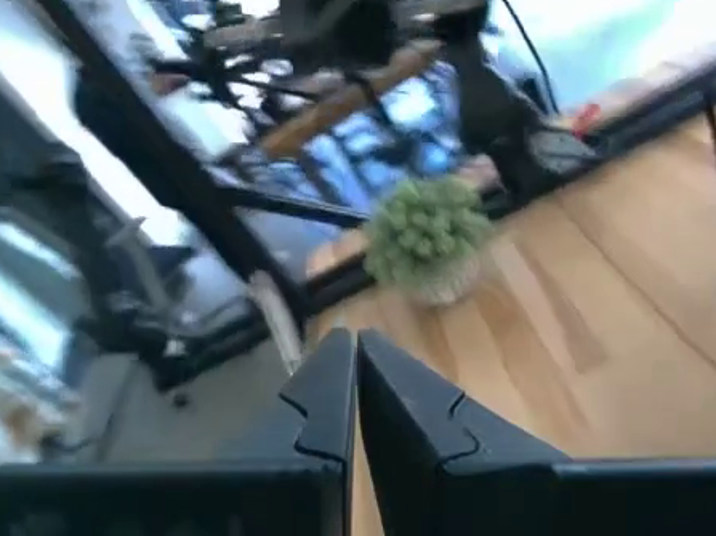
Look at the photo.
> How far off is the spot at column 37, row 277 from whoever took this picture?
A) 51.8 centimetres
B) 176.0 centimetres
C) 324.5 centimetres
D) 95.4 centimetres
C
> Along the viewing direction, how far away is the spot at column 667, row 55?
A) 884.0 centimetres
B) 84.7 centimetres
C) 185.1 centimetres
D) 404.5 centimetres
B
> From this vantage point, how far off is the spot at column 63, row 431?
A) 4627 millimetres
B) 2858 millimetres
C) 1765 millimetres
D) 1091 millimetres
B
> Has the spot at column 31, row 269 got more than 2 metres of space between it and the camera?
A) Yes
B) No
A
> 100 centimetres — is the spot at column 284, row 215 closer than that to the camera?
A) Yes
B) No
A
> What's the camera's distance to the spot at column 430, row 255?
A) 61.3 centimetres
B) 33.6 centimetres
A
